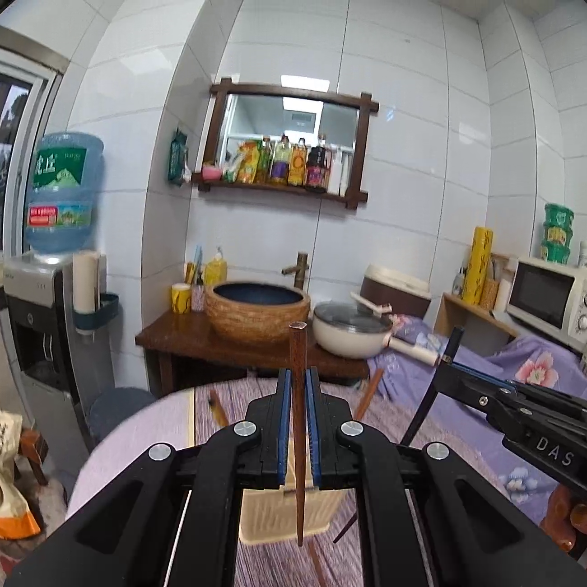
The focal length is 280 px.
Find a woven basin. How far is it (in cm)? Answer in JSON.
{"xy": [250, 312], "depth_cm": 83.6}
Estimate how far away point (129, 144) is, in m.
0.698
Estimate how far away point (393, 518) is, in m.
0.046
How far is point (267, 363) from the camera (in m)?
0.837
